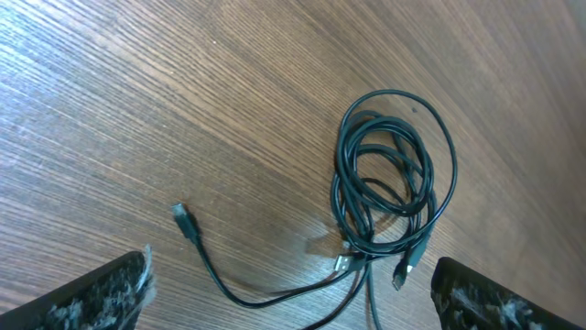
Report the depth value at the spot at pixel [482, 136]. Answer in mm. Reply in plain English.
The distance from the camera to the spot at pixel [482, 136] comes out to 318 mm.
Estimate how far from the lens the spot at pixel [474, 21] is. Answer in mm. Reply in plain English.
The photo places the spot at pixel [474, 21] at a depth of 300 mm.
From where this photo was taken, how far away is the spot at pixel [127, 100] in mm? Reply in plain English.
In this image, the depth of the spot at pixel [127, 100] is roughly 165 mm.
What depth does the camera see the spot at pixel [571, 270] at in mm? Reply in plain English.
The camera is separated from the spot at pixel [571, 270] by 442 mm.
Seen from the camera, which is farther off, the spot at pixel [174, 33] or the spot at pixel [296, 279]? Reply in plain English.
Ranking the spot at pixel [174, 33] and the spot at pixel [296, 279] by depth, the farther comes out as the spot at pixel [296, 279].
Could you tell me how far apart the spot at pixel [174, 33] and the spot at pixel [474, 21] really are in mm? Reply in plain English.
The real-world distance between the spot at pixel [174, 33] and the spot at pixel [474, 21] is approximately 292 mm.
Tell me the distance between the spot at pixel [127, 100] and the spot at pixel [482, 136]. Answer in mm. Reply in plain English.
Between the spot at pixel [127, 100] and the spot at pixel [482, 136], the distance is 334 mm.
